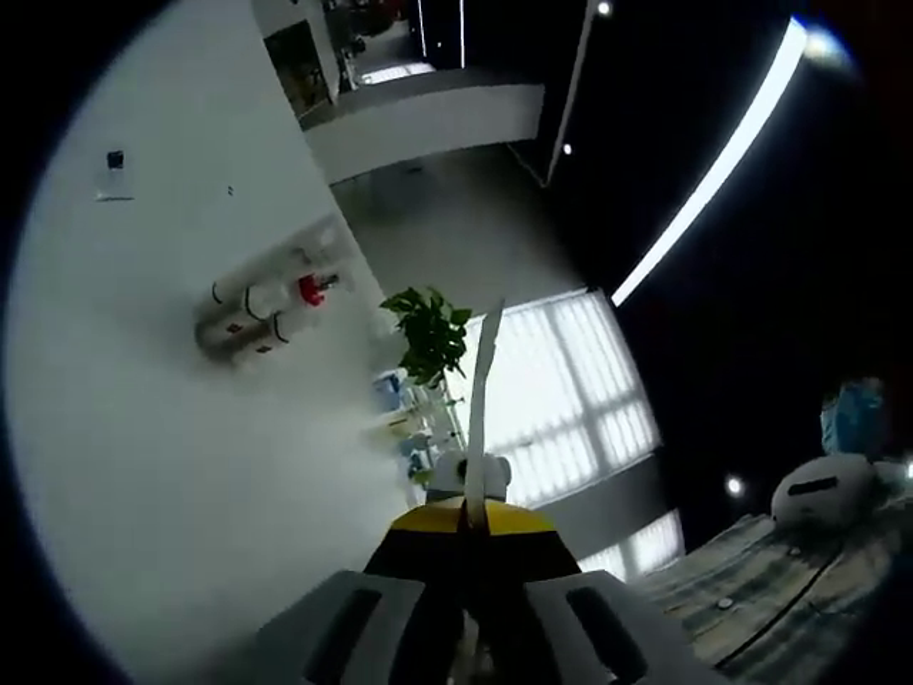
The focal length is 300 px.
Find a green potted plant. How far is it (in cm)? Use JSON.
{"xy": [432, 324], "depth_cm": 104.0}
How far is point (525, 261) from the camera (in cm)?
276.6
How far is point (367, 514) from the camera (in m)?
0.504
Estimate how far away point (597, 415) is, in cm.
247.2
